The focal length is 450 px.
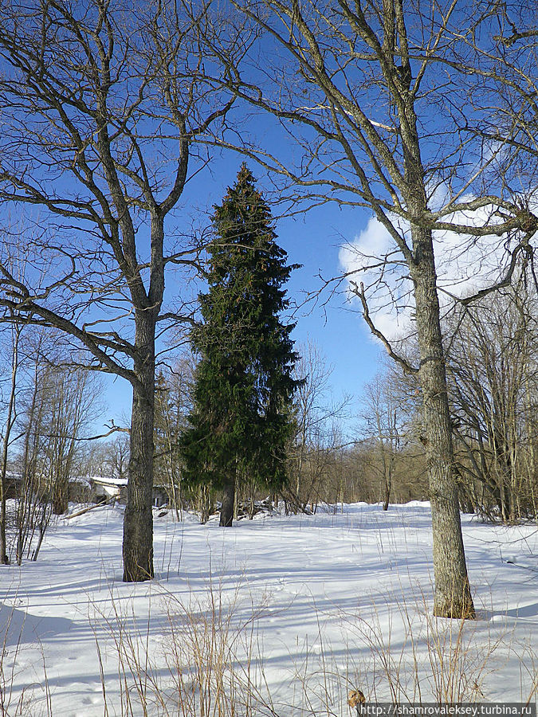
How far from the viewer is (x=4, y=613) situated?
4.52 m

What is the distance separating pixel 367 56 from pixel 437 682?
17.8 ft

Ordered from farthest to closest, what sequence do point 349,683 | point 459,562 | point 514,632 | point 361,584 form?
point 361,584, point 459,562, point 514,632, point 349,683

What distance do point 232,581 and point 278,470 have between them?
8340mm

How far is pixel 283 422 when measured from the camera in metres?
14.2

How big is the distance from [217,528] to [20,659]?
370 inches

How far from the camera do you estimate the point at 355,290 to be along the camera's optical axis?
5023 mm

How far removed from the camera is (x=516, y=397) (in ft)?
39.9

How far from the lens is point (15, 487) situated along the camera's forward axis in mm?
9180

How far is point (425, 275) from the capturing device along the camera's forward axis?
15.4ft

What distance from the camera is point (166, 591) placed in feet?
16.6

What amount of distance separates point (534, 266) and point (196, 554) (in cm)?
651

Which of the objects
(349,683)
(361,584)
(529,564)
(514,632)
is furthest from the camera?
(529,564)

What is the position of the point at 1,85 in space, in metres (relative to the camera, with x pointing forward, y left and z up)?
(5.87, 3.49, 3.56)

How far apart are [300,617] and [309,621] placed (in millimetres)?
132

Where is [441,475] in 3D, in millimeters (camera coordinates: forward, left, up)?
(4344, -1664, -1129)

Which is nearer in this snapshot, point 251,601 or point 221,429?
point 251,601

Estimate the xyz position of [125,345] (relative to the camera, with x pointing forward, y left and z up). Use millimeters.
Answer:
(6309, 2014, 185)

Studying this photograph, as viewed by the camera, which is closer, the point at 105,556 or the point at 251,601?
the point at 251,601

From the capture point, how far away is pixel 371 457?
33531 mm

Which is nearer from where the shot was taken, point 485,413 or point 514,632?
point 514,632

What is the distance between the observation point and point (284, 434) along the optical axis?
547 inches

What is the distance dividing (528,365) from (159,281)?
8.52 metres
